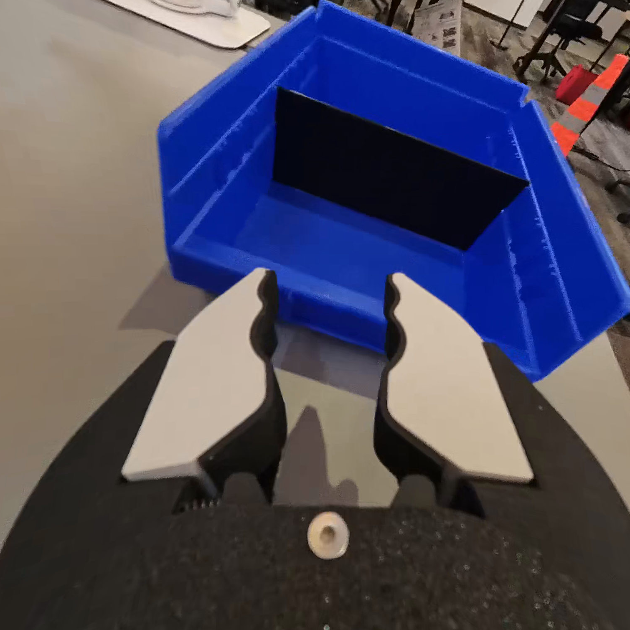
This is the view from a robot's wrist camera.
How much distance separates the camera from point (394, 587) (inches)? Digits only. 1.8
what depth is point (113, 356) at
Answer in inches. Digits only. 7.1
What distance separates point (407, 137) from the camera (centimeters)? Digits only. 23.4
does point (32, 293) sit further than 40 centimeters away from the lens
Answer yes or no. no
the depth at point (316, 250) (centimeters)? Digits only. 25.6
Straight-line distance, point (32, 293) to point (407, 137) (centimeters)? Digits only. 25.1
